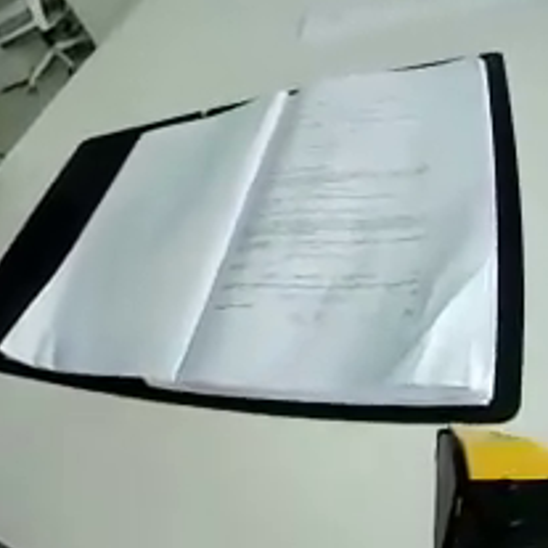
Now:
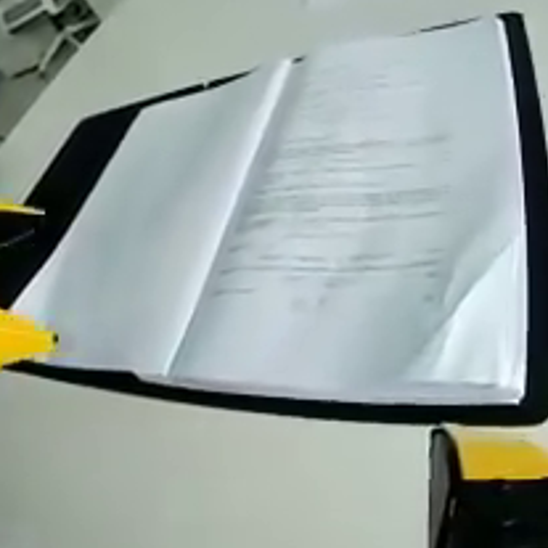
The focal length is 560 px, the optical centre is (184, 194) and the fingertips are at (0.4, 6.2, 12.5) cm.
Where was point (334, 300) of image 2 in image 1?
[328, 314]
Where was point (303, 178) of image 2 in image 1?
[298, 204]
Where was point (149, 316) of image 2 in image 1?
[156, 327]
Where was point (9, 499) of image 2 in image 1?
[21, 492]
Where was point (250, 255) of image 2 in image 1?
[250, 273]
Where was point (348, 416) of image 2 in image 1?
[339, 416]
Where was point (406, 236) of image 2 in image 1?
[391, 258]
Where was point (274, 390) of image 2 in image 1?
[273, 394]
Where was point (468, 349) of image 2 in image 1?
[444, 357]
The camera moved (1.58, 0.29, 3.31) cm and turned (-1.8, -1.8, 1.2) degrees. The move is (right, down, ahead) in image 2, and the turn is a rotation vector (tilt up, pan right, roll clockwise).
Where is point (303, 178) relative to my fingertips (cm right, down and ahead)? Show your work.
Same point in image 1: (298, 204)
Lens distortion: small
Without the rotation = (298, 204) rotated by (1.8, 1.8, -1.2) degrees = (316, 184)
Parallax in x = 316 - 303 = 13 px
Pixels from centre = 316 - 184 = 132 px
Depth = (focal length × move right - pixels from centre × move ahead) / parallax = (560 × 1.58 - 132 × 3.31) / 13 = (884.8 - 436.92) / 13 = 447.88 / 13 = 34.5 cm
Right of the camera = (x - centre x) × depth / focal length = (303 - 184) × 34.5 / 560 = 7.3 cm
Down from the camera = (y - centre y) × depth / focal length = (178 - 194) × 34.5 / 560 = -1.0 cm
Offset = (right, down, depth) - fingertips = (7.3, -1.0, 34.5) - (0.4, 6.2, 12.5) = (6.9, -7.2, 22.0) cm
Between the fingers? no
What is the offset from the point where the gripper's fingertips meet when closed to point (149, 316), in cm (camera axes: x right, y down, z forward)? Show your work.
Same point in image 1: (156, 327)
Lens distortion: small
Without the rotation = (156, 327) rotated by (1.8, 1.8, -1.2) degrees = (176, 309)
Parallax in x = 176 - 149 = 27 px
Pixels from centre = 176 - 184 = -8 px
Depth = (focal length × move right - pixels from centre × move ahead) / parallax = (560 × 1.58 - (-8) × 3.31) / 27 = (884.8 - (-26.48)) / 27 = 911.28 / 27 = 33.8 cm
Right of the camera = (x - centre x) × depth / focal length = (149 - 184) × 33.8 / 560 = -2.1 cm
Down from the camera = (y - centre y) × depth / focal length = (316 - 194) × 33.8 / 560 = 7.4 cm
Offset = (right, down, depth) - fingertips = (-2.1, 7.4, 33.8) - (0.4, 6.2, 12.5) = (-2.5, 1.2, 21.3) cm
Between the fingers? no
